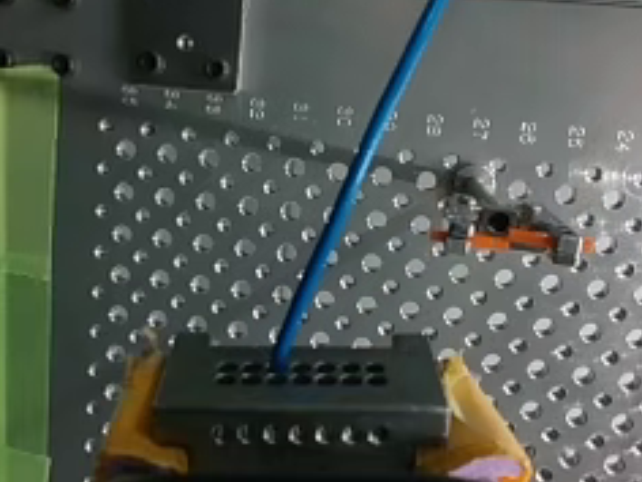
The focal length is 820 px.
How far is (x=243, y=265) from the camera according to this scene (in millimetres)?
384

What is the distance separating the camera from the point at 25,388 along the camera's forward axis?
1.332 feet

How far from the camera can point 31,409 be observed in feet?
1.338

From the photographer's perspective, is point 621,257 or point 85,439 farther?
point 85,439

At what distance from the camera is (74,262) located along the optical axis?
39.3 cm

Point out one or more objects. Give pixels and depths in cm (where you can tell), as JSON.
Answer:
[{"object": "orange-tipped clip", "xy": [510, 241], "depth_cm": 20.9}, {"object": "grey connector", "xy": [300, 382]}, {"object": "blue cable", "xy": [376, 148]}]

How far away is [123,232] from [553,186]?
0.199 m

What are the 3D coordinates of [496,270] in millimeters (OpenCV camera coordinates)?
(79, 14, 372)

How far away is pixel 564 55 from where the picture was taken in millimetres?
355

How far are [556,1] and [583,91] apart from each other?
0.128ft

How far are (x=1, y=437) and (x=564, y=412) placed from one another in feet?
0.914

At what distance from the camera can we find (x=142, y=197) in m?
0.384

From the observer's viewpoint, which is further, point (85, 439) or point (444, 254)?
point (85, 439)

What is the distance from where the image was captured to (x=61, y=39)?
0.376 meters

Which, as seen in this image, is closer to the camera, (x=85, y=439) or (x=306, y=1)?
(x=306, y=1)

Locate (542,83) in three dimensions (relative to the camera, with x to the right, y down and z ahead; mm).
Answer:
(95, -67, 358)

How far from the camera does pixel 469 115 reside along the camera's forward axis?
1.191ft
